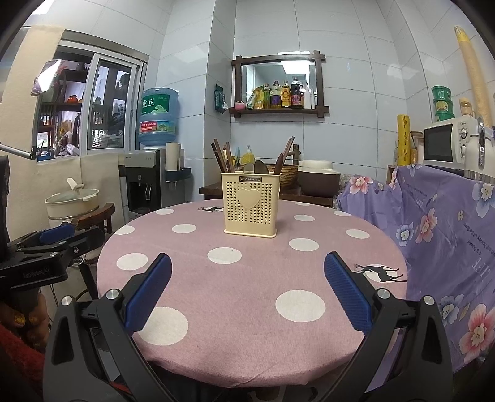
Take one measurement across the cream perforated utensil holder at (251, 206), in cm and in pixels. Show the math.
Physical span ≈ 13.1 cm
Edges: (223, 204), (277, 206)
Span in the image = √((277 - 223)² + (206 - 204)²) = 54 px
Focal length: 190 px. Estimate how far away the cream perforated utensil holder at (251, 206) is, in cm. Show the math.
Depth = focal length · physical span / span in the image = 190 · 13.1 / 54 = 46.1 cm
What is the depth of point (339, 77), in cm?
112.2
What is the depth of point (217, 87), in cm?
119.1
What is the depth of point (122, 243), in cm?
38.2
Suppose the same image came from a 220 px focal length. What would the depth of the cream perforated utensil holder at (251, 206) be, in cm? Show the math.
Depth = focal length · physical span / span in the image = 220 · 13.1 / 54 = 53.4 cm
